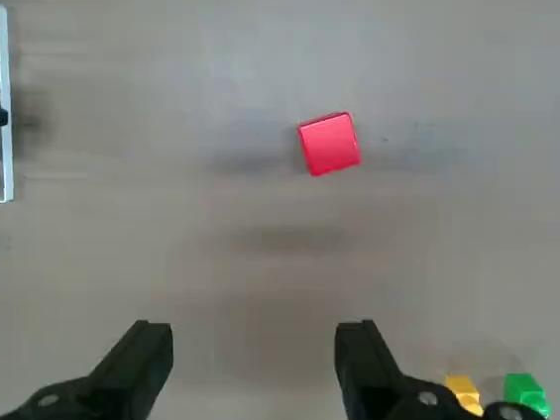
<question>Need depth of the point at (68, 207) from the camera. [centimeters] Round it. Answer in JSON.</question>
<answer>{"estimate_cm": 48}</answer>
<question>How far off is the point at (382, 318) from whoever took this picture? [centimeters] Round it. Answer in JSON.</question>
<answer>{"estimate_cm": 51}</answer>
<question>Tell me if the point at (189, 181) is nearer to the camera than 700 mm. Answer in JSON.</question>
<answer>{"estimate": true}</answer>
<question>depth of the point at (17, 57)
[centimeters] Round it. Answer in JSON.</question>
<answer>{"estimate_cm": 44}</answer>
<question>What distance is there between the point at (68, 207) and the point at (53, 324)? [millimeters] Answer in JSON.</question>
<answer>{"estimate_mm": 169}</answer>
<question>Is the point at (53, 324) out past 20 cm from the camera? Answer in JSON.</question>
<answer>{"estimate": true}</answer>
